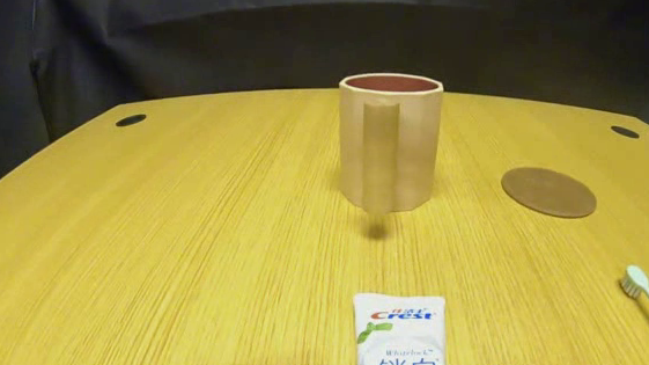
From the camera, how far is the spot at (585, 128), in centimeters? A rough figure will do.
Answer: 44cm
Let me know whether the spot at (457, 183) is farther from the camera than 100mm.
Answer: yep
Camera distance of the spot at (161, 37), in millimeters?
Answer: 601mm
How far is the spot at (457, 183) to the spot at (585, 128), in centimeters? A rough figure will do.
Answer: 32cm
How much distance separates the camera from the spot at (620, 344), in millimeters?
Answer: 130mm
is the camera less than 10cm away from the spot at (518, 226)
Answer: nope
